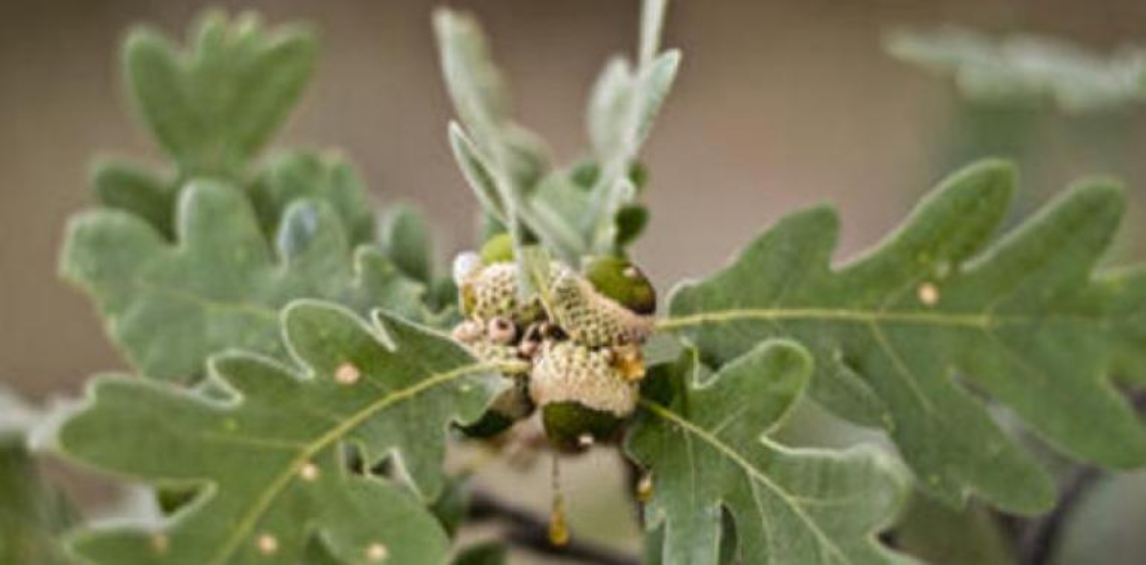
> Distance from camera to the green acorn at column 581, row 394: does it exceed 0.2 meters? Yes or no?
Yes
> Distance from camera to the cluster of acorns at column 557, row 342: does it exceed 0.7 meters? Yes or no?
No
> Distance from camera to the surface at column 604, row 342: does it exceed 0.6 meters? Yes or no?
No
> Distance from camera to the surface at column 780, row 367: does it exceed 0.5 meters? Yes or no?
No
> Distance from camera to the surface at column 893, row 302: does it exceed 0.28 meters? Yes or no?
Yes
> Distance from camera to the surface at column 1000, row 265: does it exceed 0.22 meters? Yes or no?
Yes
